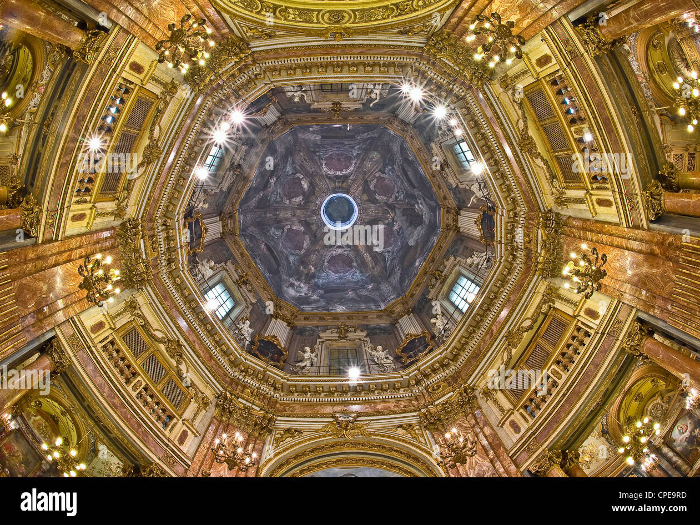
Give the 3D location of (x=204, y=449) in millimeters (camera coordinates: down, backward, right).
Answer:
(6914, -15178, -5385)

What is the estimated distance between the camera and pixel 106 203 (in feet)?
46.6

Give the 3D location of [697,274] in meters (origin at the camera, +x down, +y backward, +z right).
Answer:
(0.31, -10.13, 8.66)

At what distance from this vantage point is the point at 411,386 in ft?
60.1

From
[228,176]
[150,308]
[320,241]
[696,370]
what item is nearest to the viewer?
[696,370]

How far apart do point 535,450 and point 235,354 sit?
41.1ft

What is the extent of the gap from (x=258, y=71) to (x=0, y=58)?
7.78 metres

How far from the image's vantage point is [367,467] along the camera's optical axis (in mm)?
16390

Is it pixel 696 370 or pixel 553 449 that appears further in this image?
pixel 553 449

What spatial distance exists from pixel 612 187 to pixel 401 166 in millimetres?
14408

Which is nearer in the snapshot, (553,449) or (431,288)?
(553,449)

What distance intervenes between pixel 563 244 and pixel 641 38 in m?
6.65

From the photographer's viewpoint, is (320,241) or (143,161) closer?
(143,161)

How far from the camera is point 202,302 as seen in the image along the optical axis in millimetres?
17997

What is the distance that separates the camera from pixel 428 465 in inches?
615

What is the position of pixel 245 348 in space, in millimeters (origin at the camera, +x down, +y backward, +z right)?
(4235, -20159, -5145)

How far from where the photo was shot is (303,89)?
18.8m

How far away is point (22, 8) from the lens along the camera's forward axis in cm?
957

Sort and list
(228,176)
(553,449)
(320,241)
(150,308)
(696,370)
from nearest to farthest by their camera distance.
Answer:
(696,370) → (553,449) → (150,308) → (228,176) → (320,241)

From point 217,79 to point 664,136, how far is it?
47.5 feet

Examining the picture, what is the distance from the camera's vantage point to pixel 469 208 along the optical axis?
21.1 meters

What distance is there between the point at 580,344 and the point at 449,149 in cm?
1086
